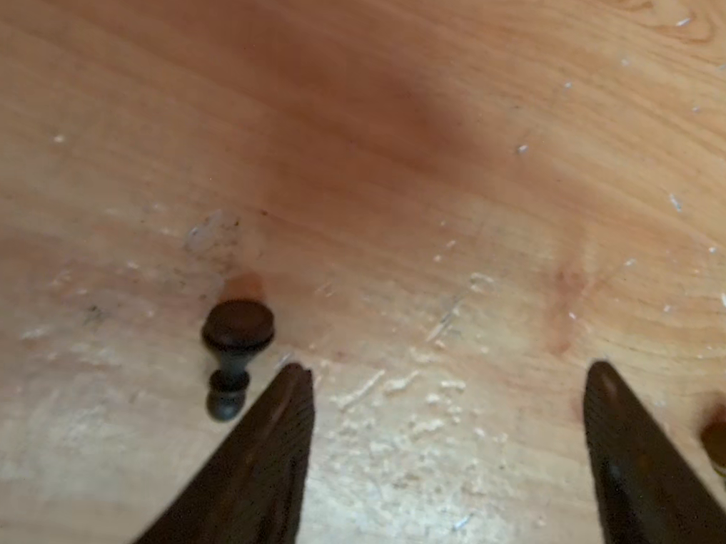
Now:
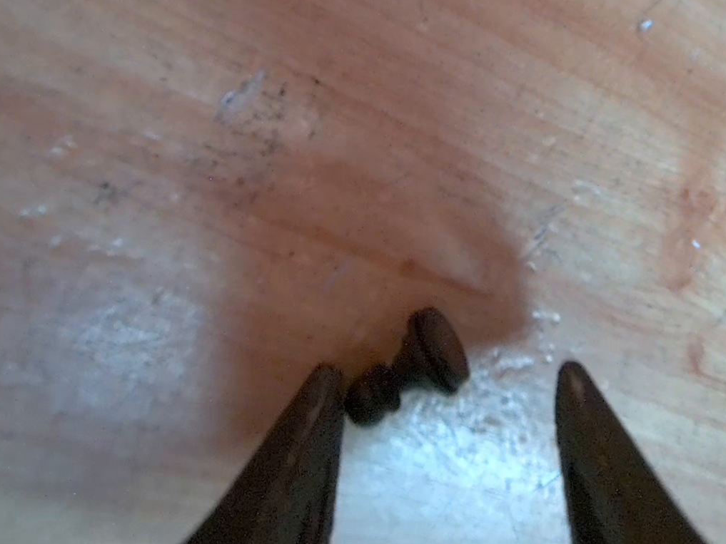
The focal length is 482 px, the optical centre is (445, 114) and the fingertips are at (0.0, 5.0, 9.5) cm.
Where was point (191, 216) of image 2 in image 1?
[163, 327]
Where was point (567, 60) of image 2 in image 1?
[461, 181]
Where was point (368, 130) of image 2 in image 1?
[305, 247]
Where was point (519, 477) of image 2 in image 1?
[436, 523]
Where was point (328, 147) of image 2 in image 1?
[274, 263]
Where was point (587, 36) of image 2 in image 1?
[477, 161]
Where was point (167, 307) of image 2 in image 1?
[141, 403]
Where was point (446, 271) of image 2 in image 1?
[370, 355]
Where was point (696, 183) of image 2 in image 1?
[569, 267]
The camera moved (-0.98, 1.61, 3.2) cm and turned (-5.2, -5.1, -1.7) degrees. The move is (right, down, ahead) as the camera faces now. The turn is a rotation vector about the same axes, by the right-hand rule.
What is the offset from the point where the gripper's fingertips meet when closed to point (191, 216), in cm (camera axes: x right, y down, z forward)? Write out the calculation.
Match in image 1: (163, 327)
Lens distortion: small, but non-square pixels can throw off triangulation
Depth ~ 8.5 cm
Right of the camera = (x - centre x) * depth / focal length = (191 - 445) * 8.5 / 482 = -4.5 cm
Down from the camera = (y - centre y) * depth / focal length = (216 - 114) * 8.5 / 482 = 1.8 cm
Offset = (right, down, depth) - fingertips = (-4.5, 1.8, 8.5) - (0.0, 5.0, 9.5) = (-4.5, -3.2, -1.0) cm
Would closing now pinch that exact spot? no
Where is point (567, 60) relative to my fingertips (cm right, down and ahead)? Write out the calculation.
Match in image 1: (461, 181)
Lens distortion: small, but non-square pixels can throw off triangulation
Depth ~ 10.3 cm
Right of the camera = (x - centre x) * depth / focal length = (567 - 445) * 10.3 / 482 = 2.6 cm
Down from the camera = (y - centre y) * depth / focal length = (60 - 114) * 10.3 / 482 = -1.2 cm
Offset = (right, down, depth) - fingertips = (2.6, -1.2, 10.3) - (0.0, 5.0, 9.5) = (2.6, -6.2, 0.8) cm
Would closing now pinch that exact spot? no
